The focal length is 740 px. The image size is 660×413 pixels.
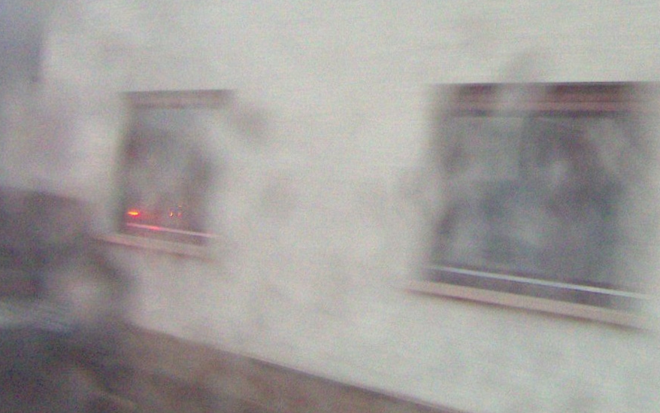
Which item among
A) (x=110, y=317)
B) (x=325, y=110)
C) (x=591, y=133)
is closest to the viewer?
(x=110, y=317)

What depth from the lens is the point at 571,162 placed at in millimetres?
4679

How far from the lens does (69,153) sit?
817cm

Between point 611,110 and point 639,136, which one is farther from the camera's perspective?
point 639,136

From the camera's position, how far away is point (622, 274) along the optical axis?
187 inches

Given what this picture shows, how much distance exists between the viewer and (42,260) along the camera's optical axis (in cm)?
357

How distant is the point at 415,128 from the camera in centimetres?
530

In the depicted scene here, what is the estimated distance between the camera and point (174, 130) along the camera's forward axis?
8.04m

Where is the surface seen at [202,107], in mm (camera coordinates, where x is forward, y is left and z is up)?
(6981, 1109, 842)

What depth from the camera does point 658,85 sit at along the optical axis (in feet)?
13.8

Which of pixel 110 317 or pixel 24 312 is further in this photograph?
pixel 110 317

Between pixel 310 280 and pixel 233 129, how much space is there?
1.50 metres

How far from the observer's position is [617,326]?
4.18 metres

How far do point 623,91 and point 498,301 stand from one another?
149 centimetres

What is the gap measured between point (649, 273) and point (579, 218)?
72cm

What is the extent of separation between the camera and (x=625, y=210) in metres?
4.82

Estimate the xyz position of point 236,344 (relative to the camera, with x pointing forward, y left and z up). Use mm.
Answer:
(6291, 754, -1110)

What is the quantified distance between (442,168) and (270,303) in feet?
5.90

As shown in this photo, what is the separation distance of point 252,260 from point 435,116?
2.01 metres

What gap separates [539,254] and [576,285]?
0.65m

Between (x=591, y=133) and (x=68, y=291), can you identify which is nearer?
(x=68, y=291)

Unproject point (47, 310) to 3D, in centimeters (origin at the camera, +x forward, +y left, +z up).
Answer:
(363, 128, -47)

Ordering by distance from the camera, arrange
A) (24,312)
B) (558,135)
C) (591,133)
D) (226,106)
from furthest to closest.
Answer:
1. (226,106)
2. (558,135)
3. (591,133)
4. (24,312)
